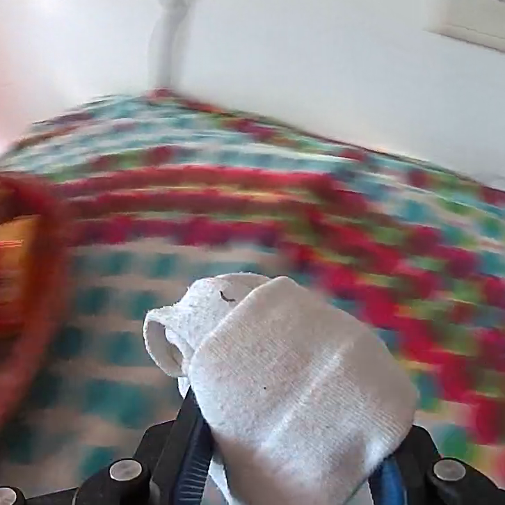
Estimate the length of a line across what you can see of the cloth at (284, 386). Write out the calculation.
Actual size ≈ 4.5 cm
Opposite edges: (215, 439), (366, 326)
Size in the image = sqrt((366 - 215)^2 + (439 - 326)^2) = 189 px
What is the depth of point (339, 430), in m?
0.086
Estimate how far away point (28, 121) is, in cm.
66.2
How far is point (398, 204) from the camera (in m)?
0.307
